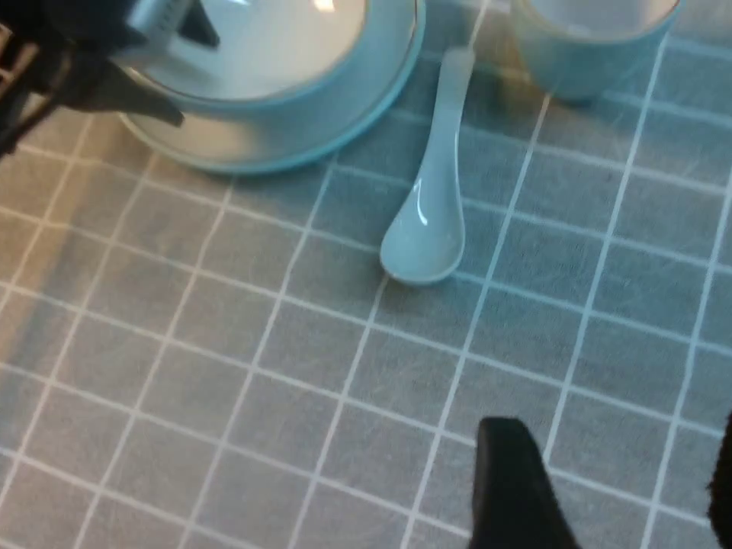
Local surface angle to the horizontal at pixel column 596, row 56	80 deg
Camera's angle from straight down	19 deg
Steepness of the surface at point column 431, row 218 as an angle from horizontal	12 deg
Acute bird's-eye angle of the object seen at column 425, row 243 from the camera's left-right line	73 deg
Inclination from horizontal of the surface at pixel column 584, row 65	79 deg
